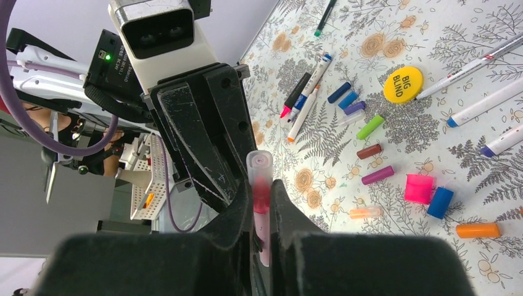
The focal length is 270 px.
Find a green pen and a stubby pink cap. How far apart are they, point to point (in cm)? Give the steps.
Green pen: at (376, 120), depth ≈ 35.7 cm
Stubby pink cap: at (418, 188), depth ≈ 28.6 cm
Difference across the image ≈ 8.3 cm
Depth difference = 35.7 - 28.6 = 7.1 cm
Distance = √(difference across the image² + depth difference²) = √(8.3² + 7.1²) = 10.9 cm
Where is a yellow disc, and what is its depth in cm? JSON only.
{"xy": [404, 83], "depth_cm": 34.3}
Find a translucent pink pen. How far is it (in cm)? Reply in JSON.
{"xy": [258, 157], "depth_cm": 12.7}
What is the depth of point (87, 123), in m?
0.872
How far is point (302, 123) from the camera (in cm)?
48.4
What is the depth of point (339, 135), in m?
0.412
